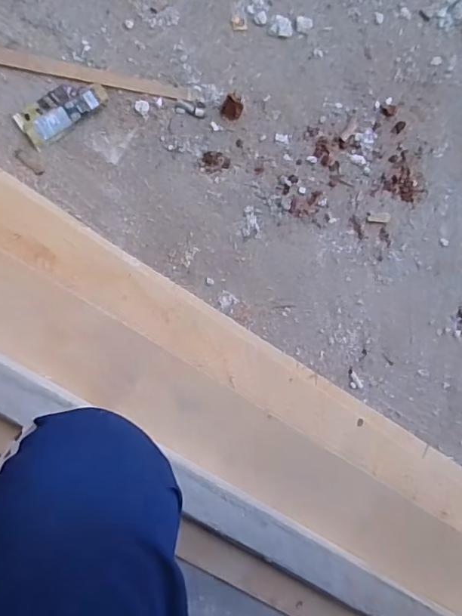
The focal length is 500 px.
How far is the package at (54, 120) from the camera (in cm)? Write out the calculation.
Opposite edges: (25, 135), (100, 86)
Physical size ≈ 11.9 cm
Size in pixels = √((100 - 25)² + (135 - 86)²) = 90 px
Distance = focal length · physical size / size in pixels = 500 · 11.9 / 90 = 66.1 cm
